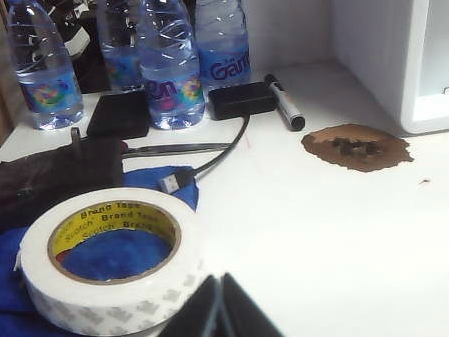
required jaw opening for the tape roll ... 10.9 cm.
